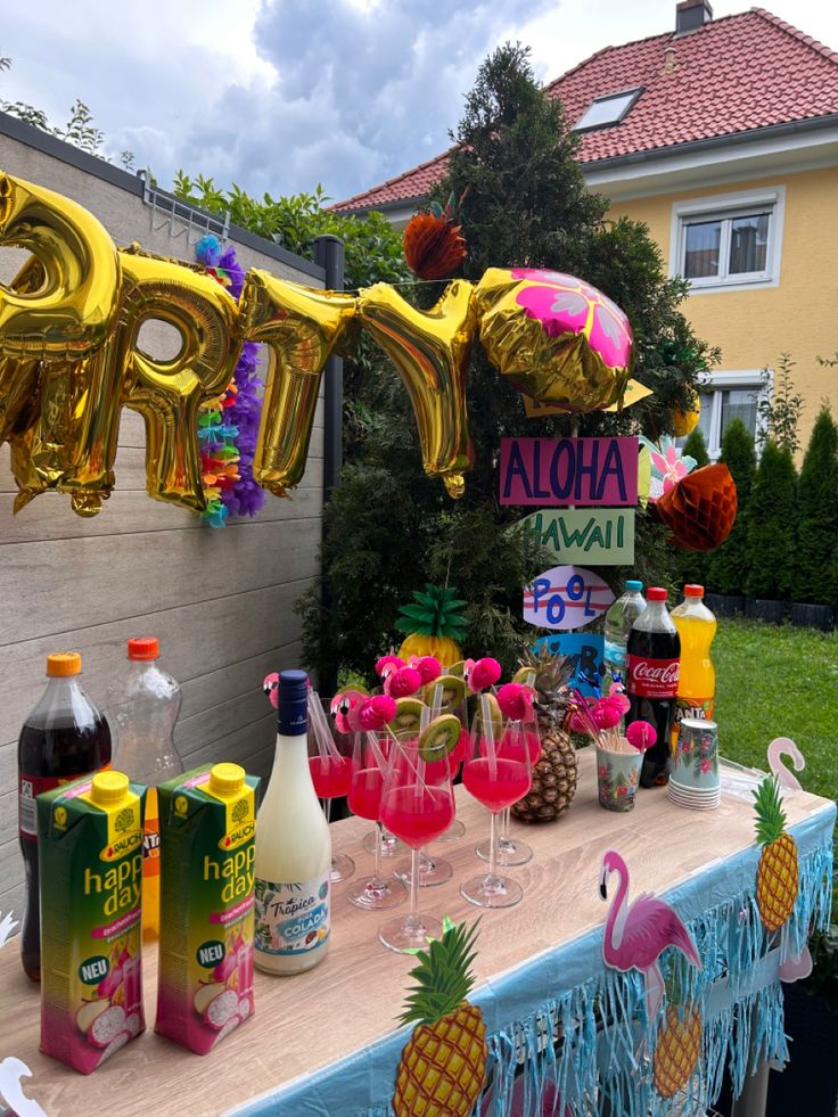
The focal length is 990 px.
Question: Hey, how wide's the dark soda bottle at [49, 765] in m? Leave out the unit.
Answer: 0.084

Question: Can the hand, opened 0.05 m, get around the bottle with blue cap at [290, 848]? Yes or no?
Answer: No.

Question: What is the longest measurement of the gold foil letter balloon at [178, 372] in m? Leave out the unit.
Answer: 0.322

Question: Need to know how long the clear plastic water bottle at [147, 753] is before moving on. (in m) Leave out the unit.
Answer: 0.319

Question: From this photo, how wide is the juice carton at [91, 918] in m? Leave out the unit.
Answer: 0.083

